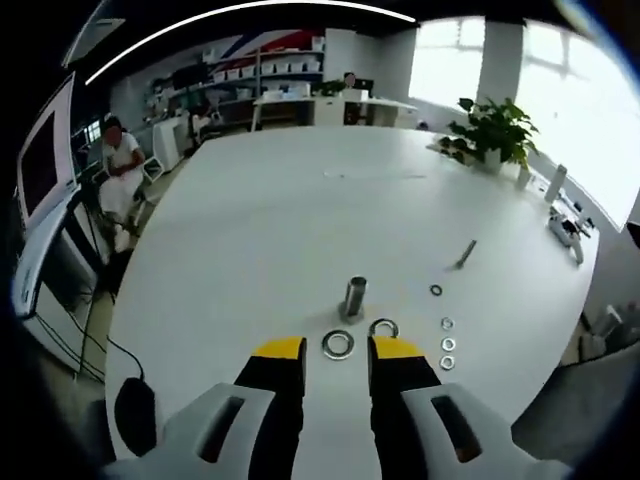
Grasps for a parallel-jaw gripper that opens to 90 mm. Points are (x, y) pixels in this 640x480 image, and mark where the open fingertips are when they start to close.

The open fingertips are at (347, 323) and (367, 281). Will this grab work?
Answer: Yes

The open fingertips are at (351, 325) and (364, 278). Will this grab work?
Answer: Yes

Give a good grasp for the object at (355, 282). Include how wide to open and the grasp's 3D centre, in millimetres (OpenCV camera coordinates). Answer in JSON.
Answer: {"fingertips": [[335, 295], [372, 303]], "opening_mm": 39, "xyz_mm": [20, 56, 215]}

